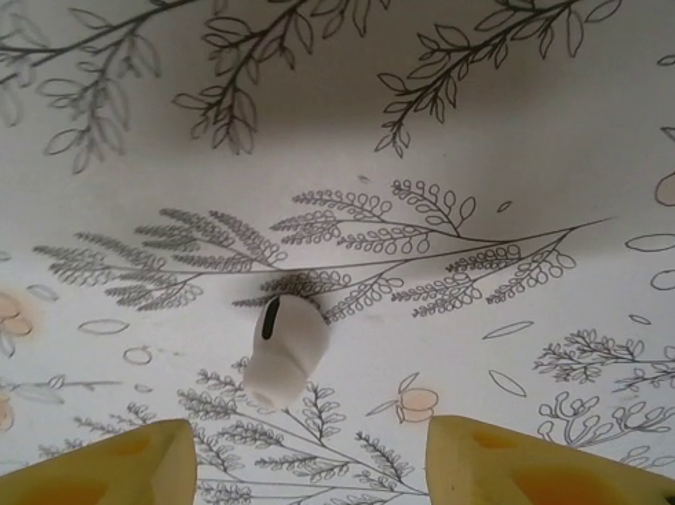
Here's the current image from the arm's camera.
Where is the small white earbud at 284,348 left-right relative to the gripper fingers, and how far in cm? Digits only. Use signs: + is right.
-0.5
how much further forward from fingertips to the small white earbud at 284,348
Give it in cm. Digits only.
1.7
